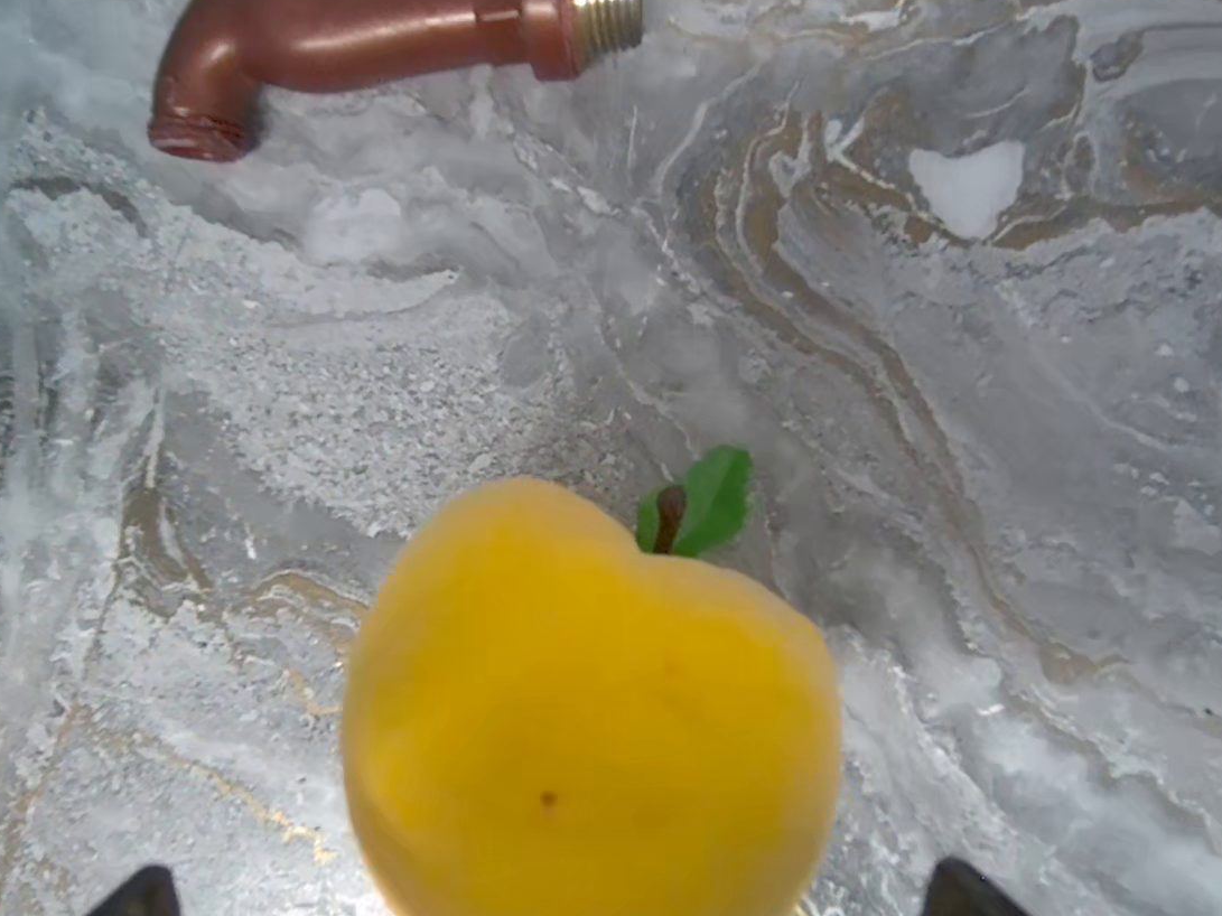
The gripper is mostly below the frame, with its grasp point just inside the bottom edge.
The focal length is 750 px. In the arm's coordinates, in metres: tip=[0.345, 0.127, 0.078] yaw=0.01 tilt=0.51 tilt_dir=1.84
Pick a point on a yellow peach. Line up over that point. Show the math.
Yellow peach: pixel (589, 754)
Going straight down, the gripper lands at: (565, 910)
Error right in the picture ≈ 0.003 m
Error up in the picture ≈ 0.019 m
Picture right, in the arm's axes = (cos(yaw), sin(yaw)) = (cos(0.01), sin(0.01)) = (1.000, 0.010)
Picture up, in the arm's axes = (-sin(yaw), cos(yaw)) = (-0.010, 1.000)
Move = error right * picture right + error up * picture up = 0.003 * (1.000, 0.010) + 0.019 * (-0.010, 1.000) = (0.003, 0.019) m
New position = tip + move = (0.345, 0.127) + (0.003, 0.019) = (0.348, 0.146) m
Distance to move = sqrt(0.003^2 + 0.019^2) = 0.019 m
Already lined up (within 0.02 m)? 0.019 < 0.02, so yes
